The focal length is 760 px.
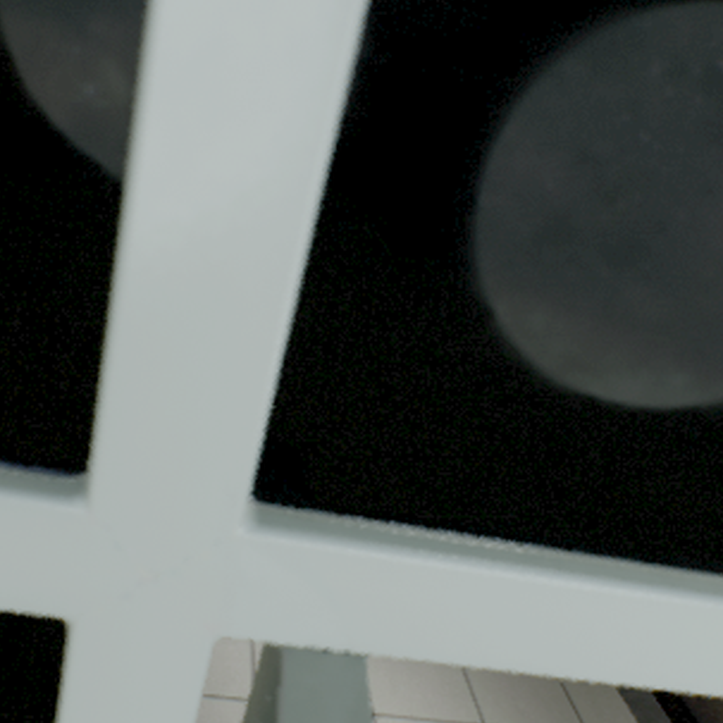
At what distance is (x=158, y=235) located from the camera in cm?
30

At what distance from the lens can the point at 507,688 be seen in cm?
340

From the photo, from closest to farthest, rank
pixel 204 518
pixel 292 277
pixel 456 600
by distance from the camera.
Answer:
pixel 292 277
pixel 204 518
pixel 456 600

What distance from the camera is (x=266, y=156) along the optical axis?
0.30m

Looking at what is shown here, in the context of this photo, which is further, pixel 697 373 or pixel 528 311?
pixel 697 373

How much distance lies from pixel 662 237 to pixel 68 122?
262mm

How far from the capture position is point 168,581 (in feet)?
1.18

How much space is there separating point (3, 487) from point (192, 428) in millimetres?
92

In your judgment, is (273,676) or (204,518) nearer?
(204,518)

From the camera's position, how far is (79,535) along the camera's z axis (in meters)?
0.34

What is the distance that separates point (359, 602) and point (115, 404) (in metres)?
0.16

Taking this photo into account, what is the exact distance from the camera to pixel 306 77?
292 millimetres

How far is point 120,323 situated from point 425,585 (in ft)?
0.65

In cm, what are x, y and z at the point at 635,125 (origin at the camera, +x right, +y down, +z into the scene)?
(11, -10, 35)

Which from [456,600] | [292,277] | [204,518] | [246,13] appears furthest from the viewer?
[456,600]

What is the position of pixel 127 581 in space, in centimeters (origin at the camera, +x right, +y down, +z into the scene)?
(-11, 11, 36)

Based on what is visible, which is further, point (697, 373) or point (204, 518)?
point (697, 373)

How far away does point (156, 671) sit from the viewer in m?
0.38

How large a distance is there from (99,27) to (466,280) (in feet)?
0.59

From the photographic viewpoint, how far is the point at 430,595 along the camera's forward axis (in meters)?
0.39

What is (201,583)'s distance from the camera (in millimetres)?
363

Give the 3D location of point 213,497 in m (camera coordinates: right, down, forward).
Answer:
(-0.07, 0.06, 0.35)
